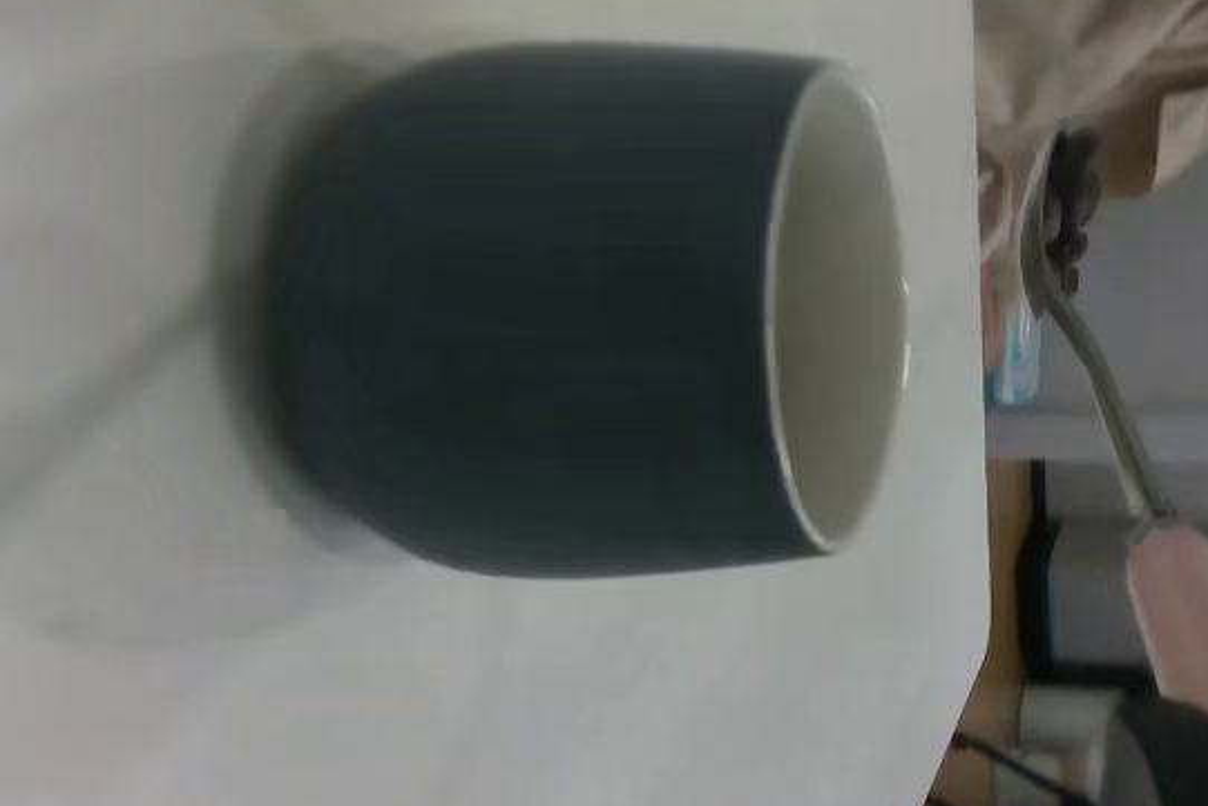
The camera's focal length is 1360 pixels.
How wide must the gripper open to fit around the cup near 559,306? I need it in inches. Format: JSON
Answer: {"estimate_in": 4.5}
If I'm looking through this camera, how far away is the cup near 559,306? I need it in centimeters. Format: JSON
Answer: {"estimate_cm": 19.4}
